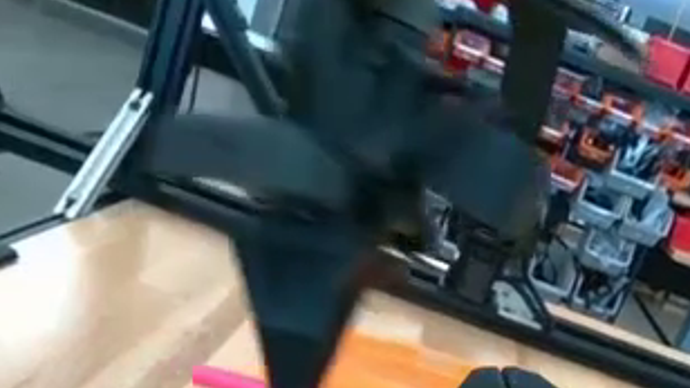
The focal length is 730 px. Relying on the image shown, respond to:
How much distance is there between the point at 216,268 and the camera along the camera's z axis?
26.02 inches

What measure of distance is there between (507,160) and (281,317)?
10.4cm

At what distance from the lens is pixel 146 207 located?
0.76m

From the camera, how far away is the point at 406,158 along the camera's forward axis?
274 mm

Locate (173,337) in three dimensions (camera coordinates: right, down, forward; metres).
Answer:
(-0.119, 0.101, 0.517)

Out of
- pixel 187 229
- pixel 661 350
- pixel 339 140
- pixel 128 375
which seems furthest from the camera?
pixel 661 350

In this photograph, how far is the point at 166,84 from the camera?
748 mm

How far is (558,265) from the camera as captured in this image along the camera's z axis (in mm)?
2279

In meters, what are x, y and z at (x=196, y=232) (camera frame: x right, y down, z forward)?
(-0.144, 0.039, 0.731)

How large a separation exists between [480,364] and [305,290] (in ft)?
1.36

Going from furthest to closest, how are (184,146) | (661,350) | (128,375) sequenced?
1. (661,350)
2. (128,375)
3. (184,146)

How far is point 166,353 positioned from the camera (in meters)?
0.49

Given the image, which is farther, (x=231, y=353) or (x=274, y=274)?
(x=231, y=353)

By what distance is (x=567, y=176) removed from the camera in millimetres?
2222

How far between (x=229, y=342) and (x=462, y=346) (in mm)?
239

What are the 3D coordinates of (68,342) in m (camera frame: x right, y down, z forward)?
(-0.173, 0.094, 0.470)

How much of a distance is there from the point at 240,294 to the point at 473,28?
203.6 centimetres

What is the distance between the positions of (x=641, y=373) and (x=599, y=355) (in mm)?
49

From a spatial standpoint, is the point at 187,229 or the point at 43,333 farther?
the point at 187,229

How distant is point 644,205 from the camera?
2151 mm

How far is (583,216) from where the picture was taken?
7.216 feet

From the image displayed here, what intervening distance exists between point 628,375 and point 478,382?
0.70 metres

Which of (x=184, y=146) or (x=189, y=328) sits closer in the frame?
(x=184, y=146)
